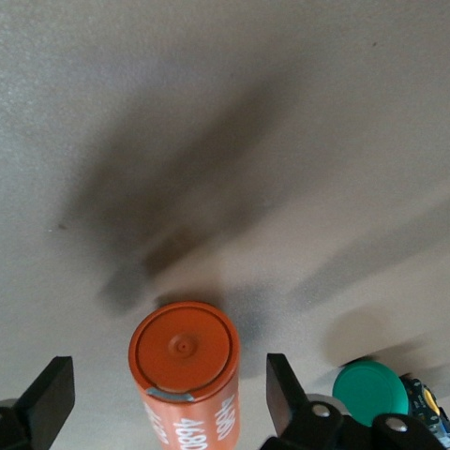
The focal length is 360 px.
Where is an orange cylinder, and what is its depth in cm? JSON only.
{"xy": [184, 361], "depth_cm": 14.3}
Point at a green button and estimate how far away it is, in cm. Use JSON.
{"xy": [370, 399], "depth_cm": 18.4}
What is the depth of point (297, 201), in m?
0.128
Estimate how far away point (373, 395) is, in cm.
18.4
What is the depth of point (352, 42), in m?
0.095
